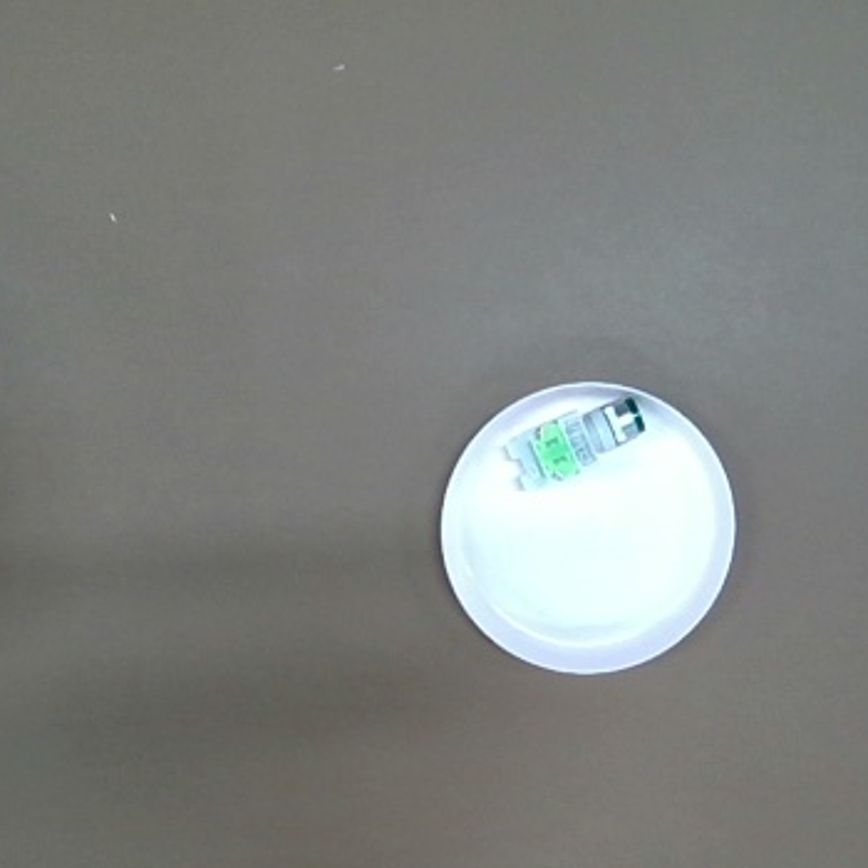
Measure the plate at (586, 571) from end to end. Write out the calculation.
Physical span ≈ 18.6 cm
Edges: (456, 593), (720, 461)
Span in the image = √((720 - 456)² + (593 - 461)²) = 295 px
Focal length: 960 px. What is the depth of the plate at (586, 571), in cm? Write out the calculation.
Distance = focal length × physical span / span in the image = 960 × 18.6 / 295 = 60.5 cm
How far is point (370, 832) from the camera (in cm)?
65.1
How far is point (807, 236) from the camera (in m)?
0.591
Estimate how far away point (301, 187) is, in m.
0.589
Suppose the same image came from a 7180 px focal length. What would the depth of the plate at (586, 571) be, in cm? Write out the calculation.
Distance = focal length × physical span / span in the image = 7180 × 18.6 / 295 = 452.7 cm
